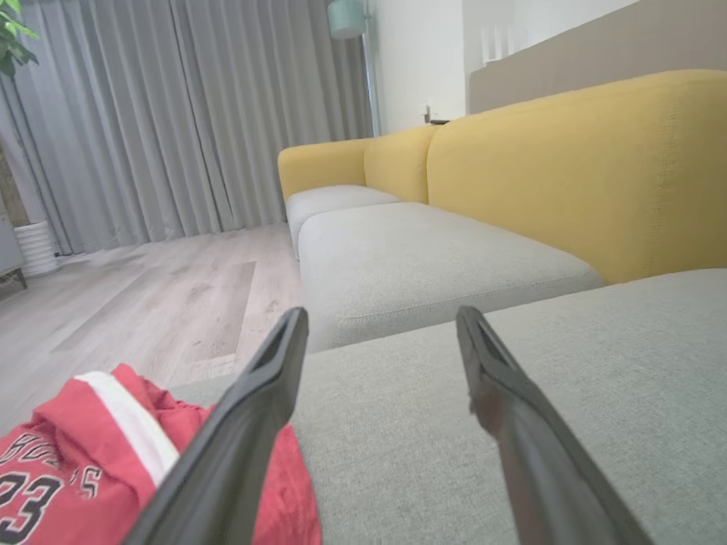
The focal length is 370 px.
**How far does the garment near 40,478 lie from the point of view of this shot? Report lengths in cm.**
Maybe 17.8 centimetres.

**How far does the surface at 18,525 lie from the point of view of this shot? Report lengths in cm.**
Maybe 15.2 centimetres.

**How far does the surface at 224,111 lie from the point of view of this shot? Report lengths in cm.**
Maybe 324.1 centimetres.

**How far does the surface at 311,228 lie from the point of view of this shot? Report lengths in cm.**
Maybe 129.4 centimetres.

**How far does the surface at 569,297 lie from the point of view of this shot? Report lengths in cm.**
Maybe 50.3 centimetres.

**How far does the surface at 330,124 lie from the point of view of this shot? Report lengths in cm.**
Maybe 345.1 centimetres.

